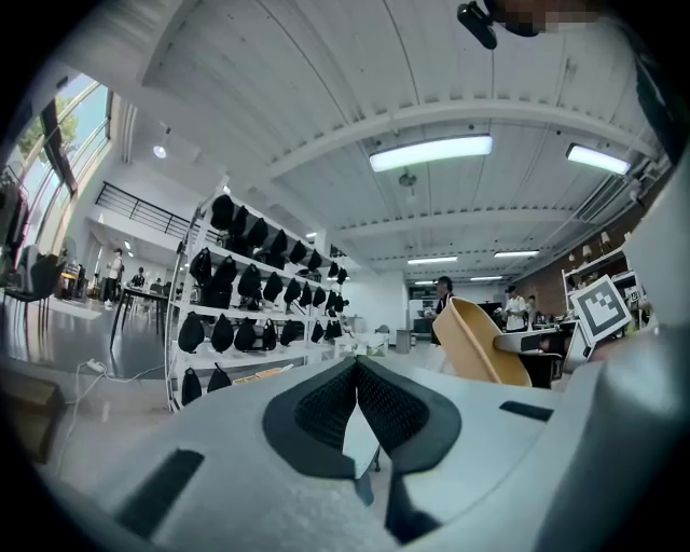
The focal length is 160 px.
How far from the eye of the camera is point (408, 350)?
4196 mm

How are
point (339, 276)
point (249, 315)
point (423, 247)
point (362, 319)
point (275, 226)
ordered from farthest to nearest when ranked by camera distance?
point (362, 319) > point (423, 247) > point (339, 276) > point (275, 226) > point (249, 315)

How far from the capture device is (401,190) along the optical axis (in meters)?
2.190

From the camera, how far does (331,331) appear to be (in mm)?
2102

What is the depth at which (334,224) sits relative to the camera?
129.40 inches

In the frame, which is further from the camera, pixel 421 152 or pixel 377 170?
pixel 377 170

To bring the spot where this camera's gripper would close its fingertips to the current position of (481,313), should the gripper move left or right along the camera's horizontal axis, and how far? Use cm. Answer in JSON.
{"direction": "right", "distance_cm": 21.7}

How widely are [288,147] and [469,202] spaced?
108.67 inches

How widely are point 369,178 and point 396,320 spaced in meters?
4.497

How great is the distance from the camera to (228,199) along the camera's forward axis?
929mm

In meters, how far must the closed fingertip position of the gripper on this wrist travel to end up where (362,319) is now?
5.775

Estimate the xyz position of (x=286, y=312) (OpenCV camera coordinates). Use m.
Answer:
(-1.738, 0.981, 4.298)

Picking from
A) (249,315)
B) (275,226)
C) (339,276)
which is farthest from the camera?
(339,276)

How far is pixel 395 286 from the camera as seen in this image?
5.470m

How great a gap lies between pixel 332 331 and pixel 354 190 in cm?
207.6

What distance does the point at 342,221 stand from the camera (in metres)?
3.155

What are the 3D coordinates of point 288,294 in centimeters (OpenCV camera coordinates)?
(-58.2, 17.5, 150.7)

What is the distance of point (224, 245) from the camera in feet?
3.741

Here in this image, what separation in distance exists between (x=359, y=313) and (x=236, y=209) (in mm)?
5203

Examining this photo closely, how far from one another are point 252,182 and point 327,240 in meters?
1.600

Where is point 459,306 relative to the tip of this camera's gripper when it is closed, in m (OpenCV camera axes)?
(0.173, -0.004, 0.126)

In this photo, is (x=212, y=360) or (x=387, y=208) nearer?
(x=212, y=360)

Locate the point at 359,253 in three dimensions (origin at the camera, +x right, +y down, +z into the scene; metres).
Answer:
(0.292, -0.638, 4.512)

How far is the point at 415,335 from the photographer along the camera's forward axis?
5.320 metres

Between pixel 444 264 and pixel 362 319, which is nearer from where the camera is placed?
pixel 444 264

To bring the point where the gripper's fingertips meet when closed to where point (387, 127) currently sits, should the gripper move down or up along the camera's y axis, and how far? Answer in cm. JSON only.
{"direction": "up", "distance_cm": 139.3}

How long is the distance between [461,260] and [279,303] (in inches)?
219.07
